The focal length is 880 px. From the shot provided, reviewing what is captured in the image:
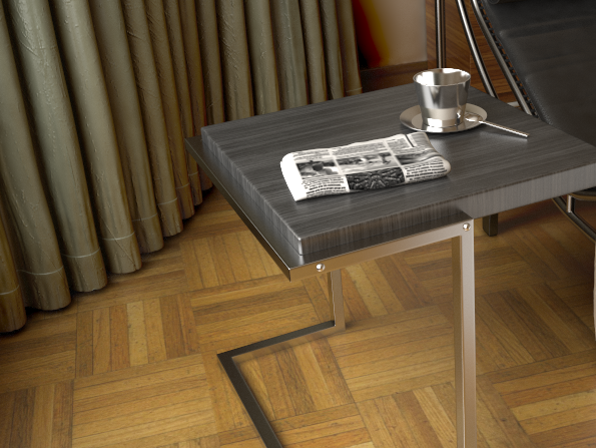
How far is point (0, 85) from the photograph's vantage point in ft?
6.01

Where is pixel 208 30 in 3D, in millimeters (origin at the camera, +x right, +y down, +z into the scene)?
(-251, -543, 2457)

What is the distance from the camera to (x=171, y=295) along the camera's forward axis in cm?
210

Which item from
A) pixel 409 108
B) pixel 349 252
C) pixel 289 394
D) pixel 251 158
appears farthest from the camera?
pixel 289 394

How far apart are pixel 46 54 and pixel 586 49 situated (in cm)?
119

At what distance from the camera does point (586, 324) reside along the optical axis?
184cm

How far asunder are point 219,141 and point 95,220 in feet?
2.35

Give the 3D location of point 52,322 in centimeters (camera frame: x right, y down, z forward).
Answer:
(-55, 22, 204)

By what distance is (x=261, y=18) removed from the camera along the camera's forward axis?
2.57 m

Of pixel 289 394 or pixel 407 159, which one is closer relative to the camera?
pixel 407 159

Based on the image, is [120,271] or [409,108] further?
[120,271]

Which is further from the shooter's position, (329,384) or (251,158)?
(329,384)

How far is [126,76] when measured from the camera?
6.78ft

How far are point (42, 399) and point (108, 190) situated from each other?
0.52 meters

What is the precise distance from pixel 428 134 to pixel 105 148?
2.87ft

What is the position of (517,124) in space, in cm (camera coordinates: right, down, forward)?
(37, -17, 147)

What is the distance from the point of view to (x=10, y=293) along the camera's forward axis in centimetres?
195

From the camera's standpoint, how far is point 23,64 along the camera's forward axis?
1882mm

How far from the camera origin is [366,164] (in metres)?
1.33

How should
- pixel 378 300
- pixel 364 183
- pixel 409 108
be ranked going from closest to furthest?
1. pixel 364 183
2. pixel 409 108
3. pixel 378 300

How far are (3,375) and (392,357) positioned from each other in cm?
80

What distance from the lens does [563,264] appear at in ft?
6.76

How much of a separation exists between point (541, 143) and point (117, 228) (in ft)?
3.62
